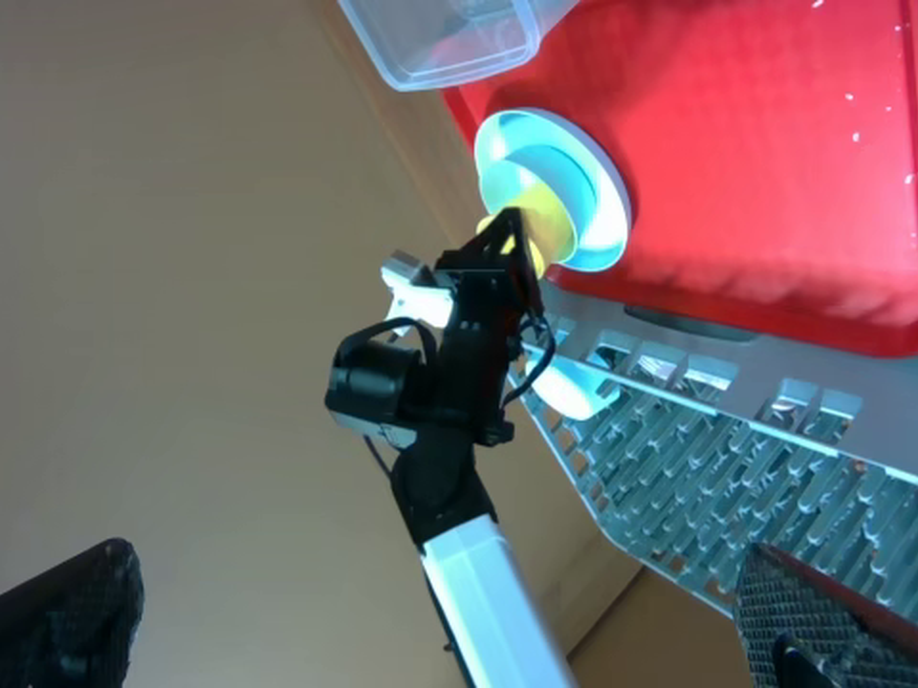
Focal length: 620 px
**Question:** The red tray @ 746,102: lateral and vertical shift needed to align the TCP?
**Answer:** 20 cm right, then 5 cm up.

**Question:** The red tray @ 746,102: still ahead of the fingertips after they advance 60 cm in the direction they face?
**Answer:** Nope.

